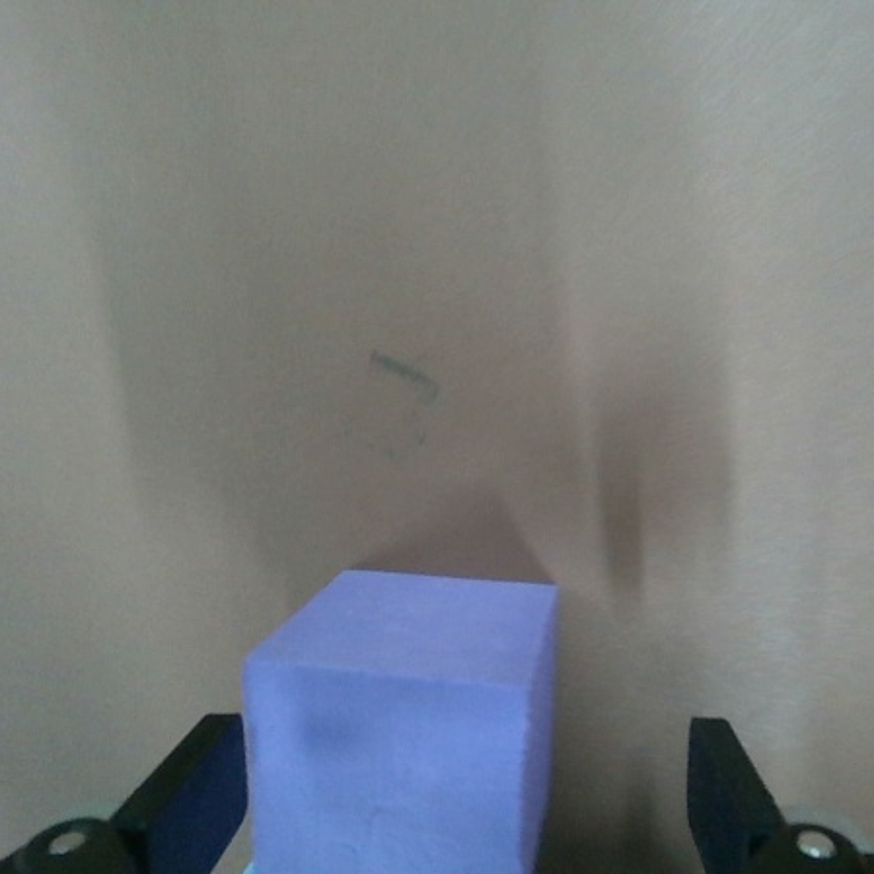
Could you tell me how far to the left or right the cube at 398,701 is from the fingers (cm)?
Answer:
left by 1.2
